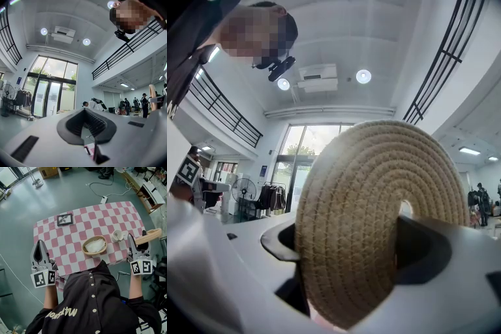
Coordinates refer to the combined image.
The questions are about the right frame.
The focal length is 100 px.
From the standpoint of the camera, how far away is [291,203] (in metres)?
3.35

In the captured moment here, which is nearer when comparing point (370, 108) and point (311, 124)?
point (370, 108)

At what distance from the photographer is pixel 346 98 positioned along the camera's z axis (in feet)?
13.35

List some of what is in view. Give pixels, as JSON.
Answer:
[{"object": "lid", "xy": [381, 209]}]

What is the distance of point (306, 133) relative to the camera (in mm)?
4351

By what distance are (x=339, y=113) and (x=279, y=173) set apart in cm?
358.9

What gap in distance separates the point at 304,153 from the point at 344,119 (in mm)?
2226

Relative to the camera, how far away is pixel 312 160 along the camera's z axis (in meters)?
3.73

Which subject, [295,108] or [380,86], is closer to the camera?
[380,86]

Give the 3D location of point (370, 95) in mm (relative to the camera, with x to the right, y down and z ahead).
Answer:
(1565, -3278, 3634)

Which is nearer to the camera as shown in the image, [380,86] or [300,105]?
[380,86]

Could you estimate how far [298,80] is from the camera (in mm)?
3497

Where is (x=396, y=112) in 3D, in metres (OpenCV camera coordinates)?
(2.401, -2.196, 3.074)

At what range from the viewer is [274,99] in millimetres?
4470

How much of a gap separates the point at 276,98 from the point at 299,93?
151.5cm

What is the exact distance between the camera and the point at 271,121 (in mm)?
4673

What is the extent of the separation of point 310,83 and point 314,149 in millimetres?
2632

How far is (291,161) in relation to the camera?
3882 millimetres
